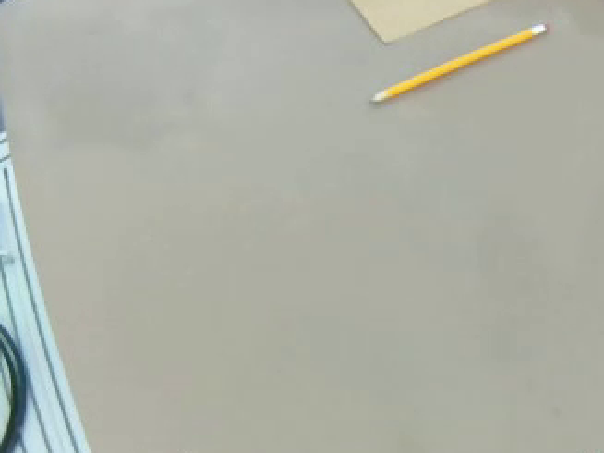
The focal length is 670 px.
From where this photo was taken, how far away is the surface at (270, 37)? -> Maybe 619 mm.
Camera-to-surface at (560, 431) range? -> The depth is 422 mm.
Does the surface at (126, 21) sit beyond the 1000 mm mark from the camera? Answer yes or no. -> No.
